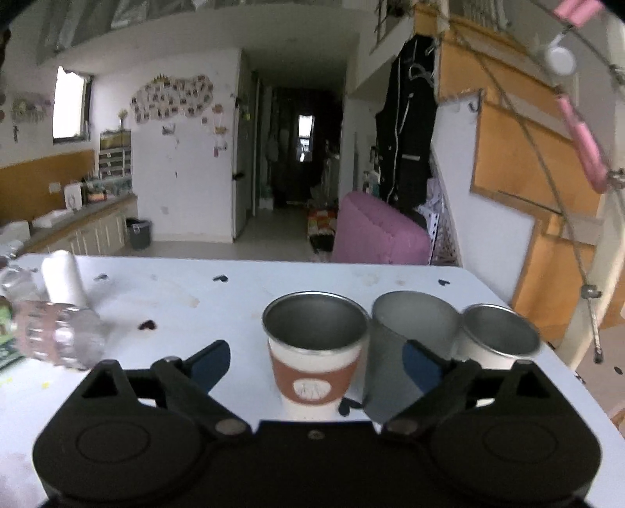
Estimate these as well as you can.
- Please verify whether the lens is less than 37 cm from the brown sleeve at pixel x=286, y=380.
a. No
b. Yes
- b
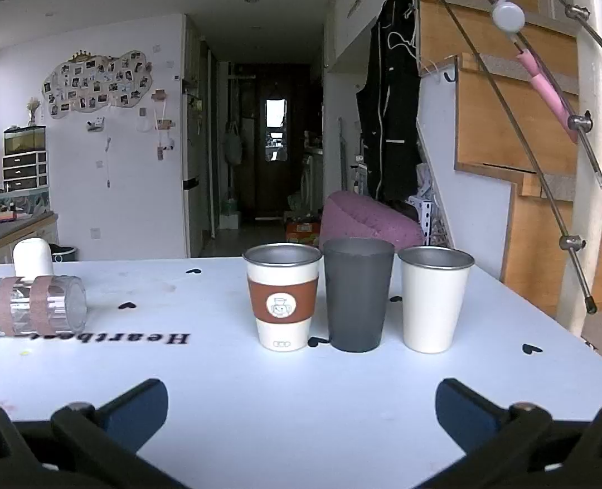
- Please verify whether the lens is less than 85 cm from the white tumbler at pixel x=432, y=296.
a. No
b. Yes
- b
